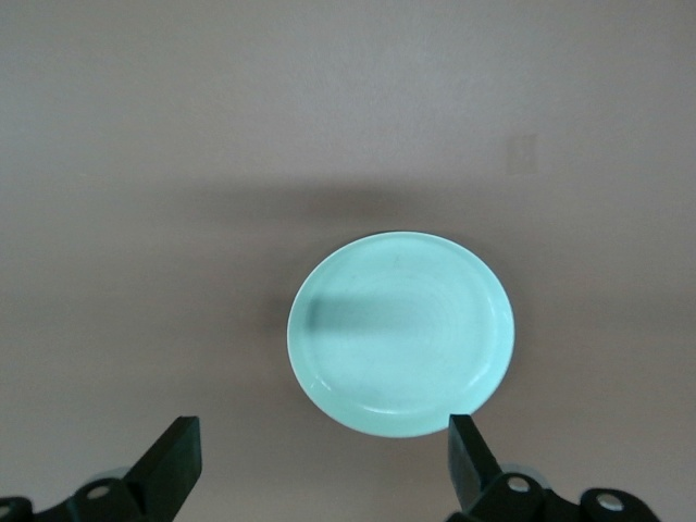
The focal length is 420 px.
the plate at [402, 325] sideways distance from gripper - Right by 5 cm.
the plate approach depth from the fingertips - 19 cm.
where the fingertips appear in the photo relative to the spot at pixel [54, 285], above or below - Below.
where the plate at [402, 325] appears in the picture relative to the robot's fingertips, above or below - Above.
